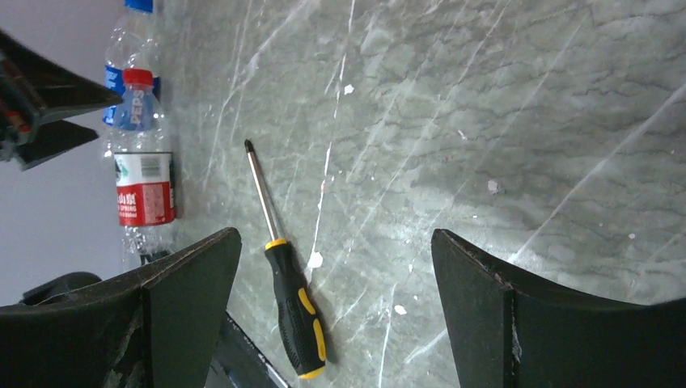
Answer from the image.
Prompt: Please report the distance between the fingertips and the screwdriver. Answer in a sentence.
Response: The gap between the jaw tips and the screwdriver is about 130 millimetres.

